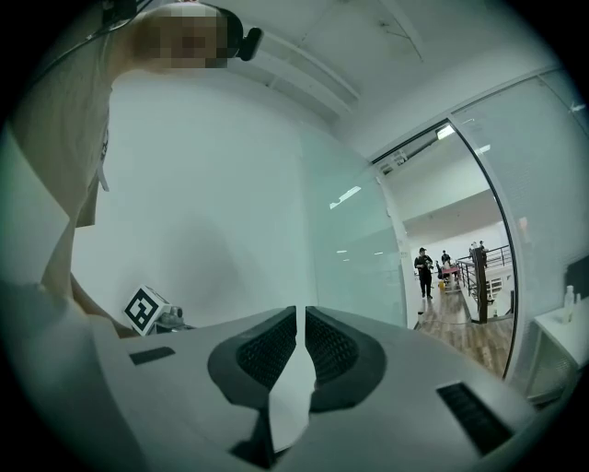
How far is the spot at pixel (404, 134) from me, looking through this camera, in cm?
Its depth is about 89.0 cm.
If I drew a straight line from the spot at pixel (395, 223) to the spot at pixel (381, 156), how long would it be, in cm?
Roughly 141.9 cm in a straight line.
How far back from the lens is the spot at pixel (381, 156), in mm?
That's 1130 mm.
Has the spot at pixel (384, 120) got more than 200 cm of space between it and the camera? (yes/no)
no
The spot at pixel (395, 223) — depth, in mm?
The camera is 2099 mm from the spot at pixel (395, 223).
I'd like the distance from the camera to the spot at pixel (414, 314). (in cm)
I'd say 180.4 cm.
